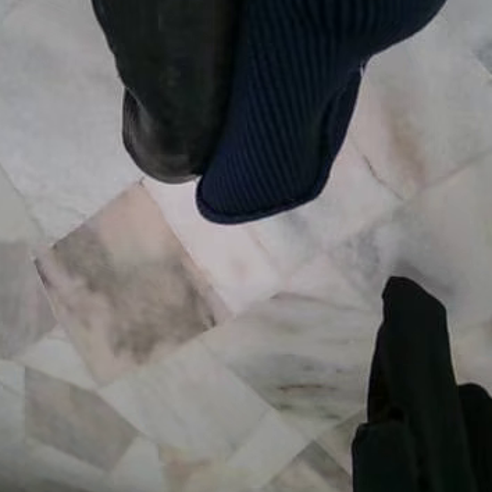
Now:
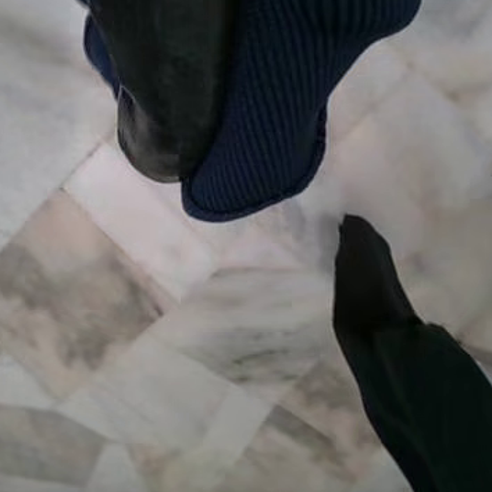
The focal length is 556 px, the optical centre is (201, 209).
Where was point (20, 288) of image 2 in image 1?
[84, 269]
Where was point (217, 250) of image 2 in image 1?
[282, 274]
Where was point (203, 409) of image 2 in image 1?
[239, 426]
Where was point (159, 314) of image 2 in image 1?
[212, 324]
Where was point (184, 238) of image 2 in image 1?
[251, 255]
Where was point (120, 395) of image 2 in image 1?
[160, 393]
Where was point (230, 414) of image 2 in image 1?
[264, 438]
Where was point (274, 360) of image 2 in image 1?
[320, 396]
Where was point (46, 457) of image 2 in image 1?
[79, 435]
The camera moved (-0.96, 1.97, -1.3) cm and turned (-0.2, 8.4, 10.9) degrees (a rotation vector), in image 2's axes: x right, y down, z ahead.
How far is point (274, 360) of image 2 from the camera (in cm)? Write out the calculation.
Match in image 1: (320, 396)
Lens distortion: small
With the camera's turn undone = (320, 396) rotated by (0.2, -8.4, -10.9) degrees = (269, 372)
Parallax in y = 372 − 360 = 12 px
Pixels from centre = 372 − 209 = 163 px
Depth = (focal length × move down − pixels from centre × move ahead) ÷ parallax = (556 × 1.97 − 163 × (-1.3)) ÷ 12 = (1095.32 − (-211.9)) ÷ 12 = 1307.22 ÷ 12 = 108.9 cm
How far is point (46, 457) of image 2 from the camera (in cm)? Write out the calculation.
Match in image 1: (79, 435)
Lens distortion: small
With the camera's turn undone = (79, 435) rotated by (0.2, -8.4, -10.9) degrees = (38, 469)
Parallax in y = 469 − 457 = 12 px
Pixels from centre = 469 − 209 = 260 px
Depth = (focal length × move down − pixels from centre × move ahead) ÷ parallax = (556 × 1.97 − 260 × (-1.3)) ÷ 12 = (1095.32 − (-338)) ÷ 12 = 1433.32 ÷ 12 = 119.4 cm
